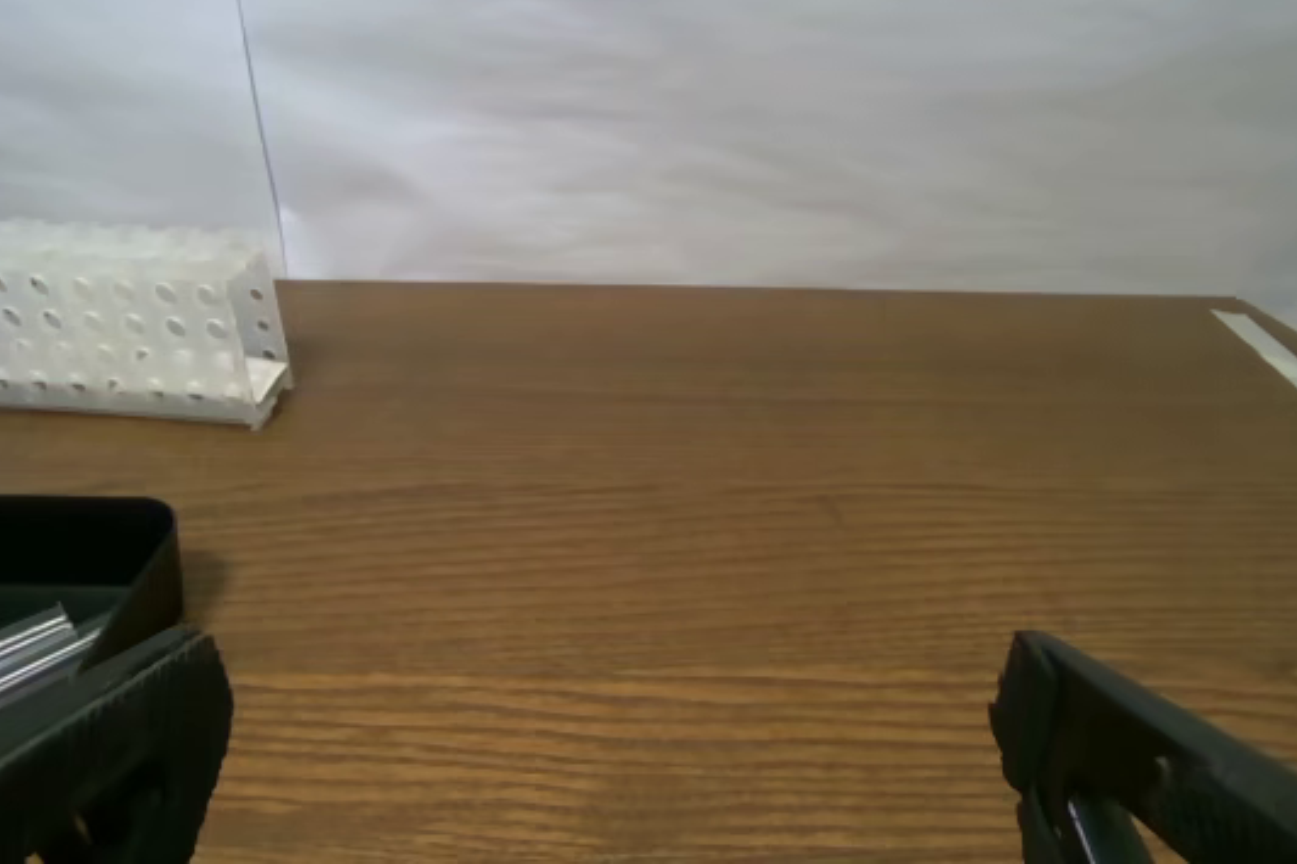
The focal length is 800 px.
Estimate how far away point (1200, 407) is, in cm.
51.3
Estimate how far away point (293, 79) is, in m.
0.542
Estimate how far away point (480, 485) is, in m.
0.414
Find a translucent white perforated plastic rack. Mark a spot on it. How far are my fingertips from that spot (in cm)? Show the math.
Where the fingertips would meet: pixel (612, 678), depth ≈ 9.9 cm
Translucent white perforated plastic rack: pixel (81, 317), depth ≈ 42.4 cm
Forward = object depth - fingertip depth = 42.4 - 9.9 = 32.5 cm
Right of the fingertips ≈ -28.3 cm
Down from the fingertips ≈ -9.3 cm
Straight-line distance = √(forward² + right² + down²) = √(32.5² + (-28.3)² + (-9.3)²) = 44.1 cm
